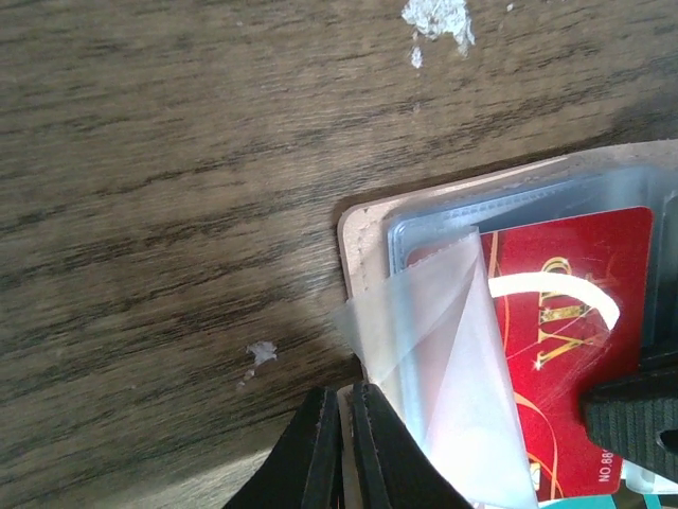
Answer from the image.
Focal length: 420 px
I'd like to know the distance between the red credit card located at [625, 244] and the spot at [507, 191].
Best guess: 0.034 m.
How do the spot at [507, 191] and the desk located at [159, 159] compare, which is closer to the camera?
The desk located at [159, 159] is nearer.
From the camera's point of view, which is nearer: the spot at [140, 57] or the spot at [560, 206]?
The spot at [140, 57] is the nearer one.
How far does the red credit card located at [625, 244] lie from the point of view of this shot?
0.101 m or so.
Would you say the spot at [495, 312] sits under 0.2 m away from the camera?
Yep.
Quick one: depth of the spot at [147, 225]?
I'd say 0.073 m.
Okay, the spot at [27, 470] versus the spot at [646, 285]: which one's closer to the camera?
The spot at [27, 470] is closest.
